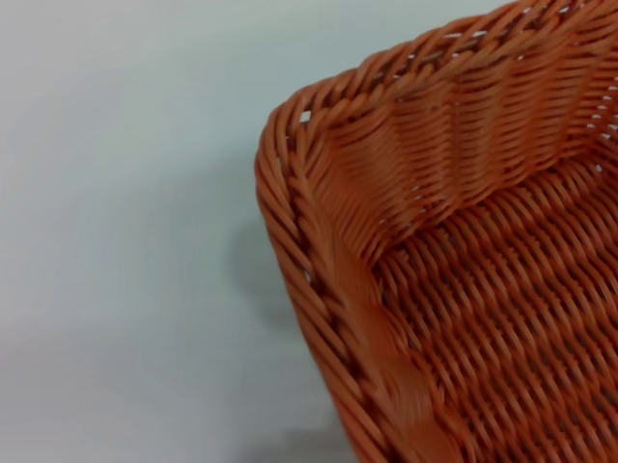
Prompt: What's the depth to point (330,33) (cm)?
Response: About 37.3 centimeters

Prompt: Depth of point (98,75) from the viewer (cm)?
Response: About 37.1 centimeters

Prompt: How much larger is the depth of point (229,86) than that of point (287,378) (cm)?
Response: About 5.8 centimeters

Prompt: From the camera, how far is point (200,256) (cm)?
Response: About 32.3 centimeters

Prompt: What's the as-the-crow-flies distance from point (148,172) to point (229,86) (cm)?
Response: About 7.3 centimeters

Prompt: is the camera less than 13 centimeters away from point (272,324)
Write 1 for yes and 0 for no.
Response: 0

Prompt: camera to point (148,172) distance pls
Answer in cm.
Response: About 34.5 centimeters

